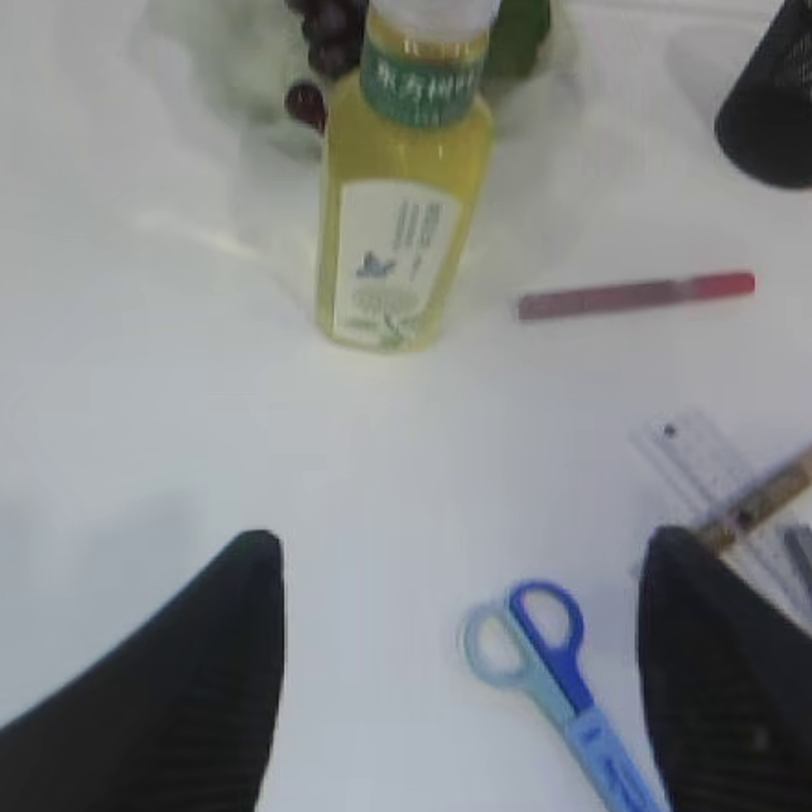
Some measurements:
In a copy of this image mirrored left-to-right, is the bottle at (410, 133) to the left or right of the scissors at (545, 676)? Right.
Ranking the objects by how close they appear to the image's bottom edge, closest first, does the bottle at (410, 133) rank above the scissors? No.
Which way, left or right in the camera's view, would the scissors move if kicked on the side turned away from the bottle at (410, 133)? Left.
